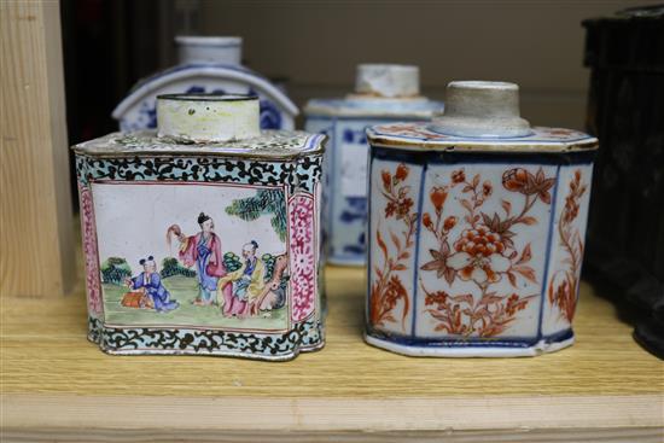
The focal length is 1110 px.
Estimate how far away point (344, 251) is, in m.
0.634
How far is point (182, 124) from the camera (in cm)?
48.6
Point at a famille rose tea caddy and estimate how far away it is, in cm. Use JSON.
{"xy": [475, 228], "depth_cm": 47.6}
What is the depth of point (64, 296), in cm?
55.7
